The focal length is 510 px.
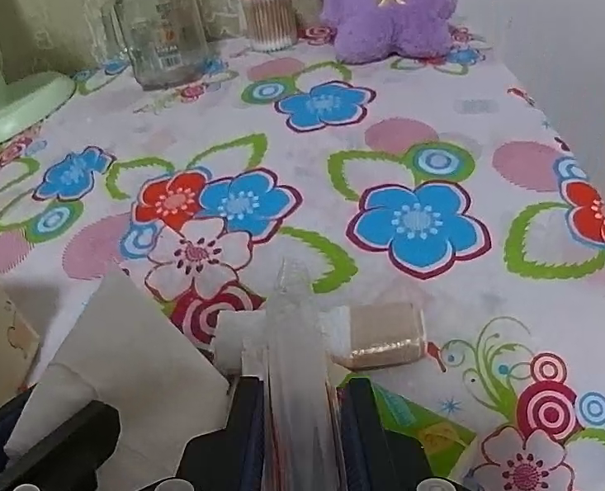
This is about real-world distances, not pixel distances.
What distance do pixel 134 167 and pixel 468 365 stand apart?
0.949ft

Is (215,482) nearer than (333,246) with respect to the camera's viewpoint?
Yes

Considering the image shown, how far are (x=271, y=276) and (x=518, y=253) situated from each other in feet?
0.437

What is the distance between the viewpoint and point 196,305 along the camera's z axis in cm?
26.0

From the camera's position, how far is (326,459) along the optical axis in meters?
0.105

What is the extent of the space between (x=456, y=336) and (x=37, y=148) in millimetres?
430

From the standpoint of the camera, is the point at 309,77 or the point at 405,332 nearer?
the point at 405,332

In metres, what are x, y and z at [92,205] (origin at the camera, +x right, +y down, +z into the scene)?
(-0.154, -0.031, 0.353)

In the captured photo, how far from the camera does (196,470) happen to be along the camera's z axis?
8.4cm

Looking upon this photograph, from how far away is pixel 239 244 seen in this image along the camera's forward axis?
292 mm

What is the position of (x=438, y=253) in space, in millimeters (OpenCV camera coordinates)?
(72, 4, 264)

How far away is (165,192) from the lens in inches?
13.67

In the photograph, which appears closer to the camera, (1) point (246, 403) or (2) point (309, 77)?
(1) point (246, 403)

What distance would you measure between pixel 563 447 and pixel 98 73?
633mm

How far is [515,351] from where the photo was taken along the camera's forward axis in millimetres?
210

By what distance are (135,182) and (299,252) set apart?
0.157m

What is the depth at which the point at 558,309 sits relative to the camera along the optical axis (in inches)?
8.76

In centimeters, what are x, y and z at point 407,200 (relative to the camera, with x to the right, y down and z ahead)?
(6.3, -2.7, 30.1)

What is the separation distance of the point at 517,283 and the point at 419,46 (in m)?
0.302

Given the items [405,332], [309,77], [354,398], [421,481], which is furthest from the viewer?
[309,77]

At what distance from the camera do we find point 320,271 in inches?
10.45

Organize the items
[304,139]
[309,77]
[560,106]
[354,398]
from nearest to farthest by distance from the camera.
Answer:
[354,398], [304,139], [309,77], [560,106]

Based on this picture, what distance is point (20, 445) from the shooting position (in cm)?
11.2
